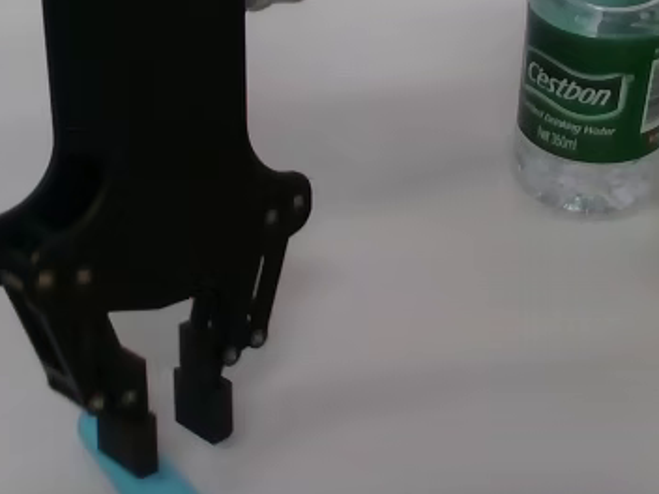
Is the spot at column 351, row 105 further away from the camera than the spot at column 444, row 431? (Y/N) Y
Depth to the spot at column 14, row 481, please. about 0.356 m
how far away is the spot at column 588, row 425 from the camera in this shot about 0.367 m
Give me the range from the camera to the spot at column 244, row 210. about 0.301 m
